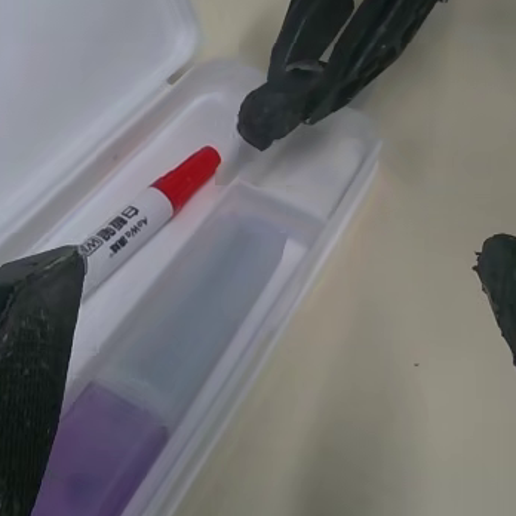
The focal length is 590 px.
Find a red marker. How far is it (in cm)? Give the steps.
Position in the image: (137, 218)
Endpoints: (130, 203), (157, 231)
Span in the image = √((157 - 130)² + (231 - 203)²) = 39 px
Real span ≈ 1.4 cm
Distance = focal length · real span / span in the image = 590 · 1.4 / 39 = 21.2 cm
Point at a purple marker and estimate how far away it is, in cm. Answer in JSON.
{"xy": [153, 404], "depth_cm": 16.6}
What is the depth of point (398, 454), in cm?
16.5
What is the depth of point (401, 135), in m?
0.251
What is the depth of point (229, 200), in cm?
21.9
